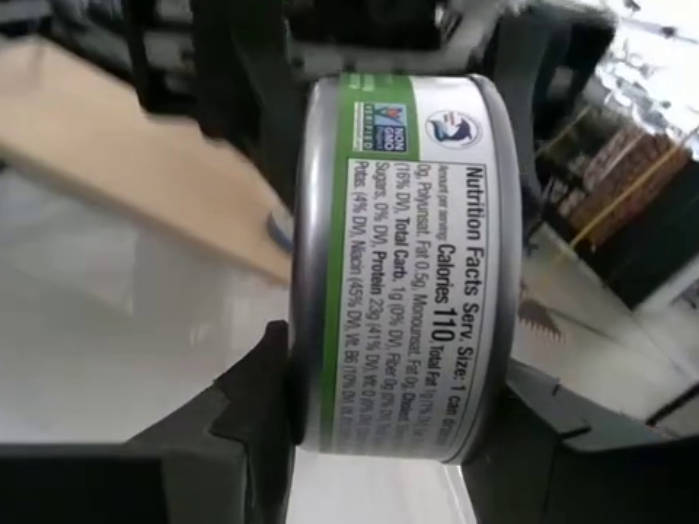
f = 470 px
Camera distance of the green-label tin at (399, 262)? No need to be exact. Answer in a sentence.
By my estimate, the green-label tin at (399, 262) is 0.07 meters from the camera.
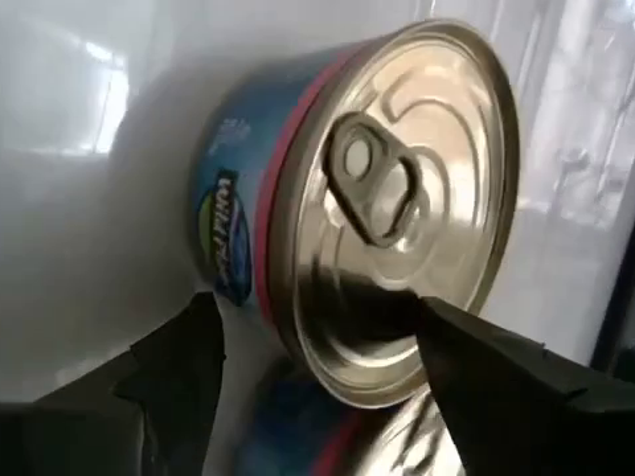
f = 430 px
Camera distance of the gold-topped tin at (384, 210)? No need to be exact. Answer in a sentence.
By my estimate, the gold-topped tin at (384, 210) is 0.09 meters from the camera.
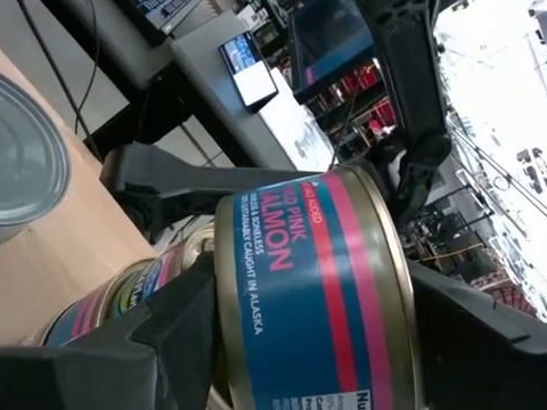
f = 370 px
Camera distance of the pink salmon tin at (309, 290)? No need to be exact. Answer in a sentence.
By my estimate, the pink salmon tin at (309, 290) is 0.09 meters from the camera.
